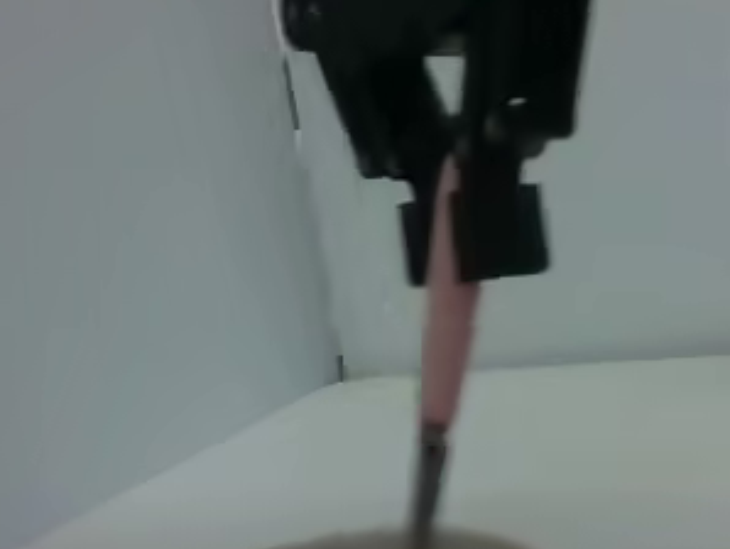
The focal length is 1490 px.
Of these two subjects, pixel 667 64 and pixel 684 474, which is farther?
pixel 667 64

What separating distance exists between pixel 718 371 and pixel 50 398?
351 millimetres

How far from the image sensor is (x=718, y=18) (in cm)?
81.1

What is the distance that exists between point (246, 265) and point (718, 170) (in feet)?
0.91

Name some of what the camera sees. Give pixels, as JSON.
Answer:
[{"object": "pink spoon", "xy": [444, 339]}]

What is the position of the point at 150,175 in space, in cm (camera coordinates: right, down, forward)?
(-11.9, -5.5, 82.3)

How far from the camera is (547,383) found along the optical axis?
2.788 feet

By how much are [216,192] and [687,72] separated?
27.3 centimetres

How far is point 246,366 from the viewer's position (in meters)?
0.89

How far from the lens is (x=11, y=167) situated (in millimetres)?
730

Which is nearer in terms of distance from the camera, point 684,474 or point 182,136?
point 684,474

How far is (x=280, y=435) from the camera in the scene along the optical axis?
849 millimetres

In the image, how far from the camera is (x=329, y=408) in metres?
0.90

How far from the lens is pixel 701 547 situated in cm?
53.9

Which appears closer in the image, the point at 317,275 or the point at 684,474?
the point at 684,474

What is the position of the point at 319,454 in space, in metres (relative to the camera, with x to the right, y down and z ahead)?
(-0.024, 0.095, 0.783)

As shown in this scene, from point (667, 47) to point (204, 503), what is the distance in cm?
35.2

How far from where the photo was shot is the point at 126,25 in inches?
32.07
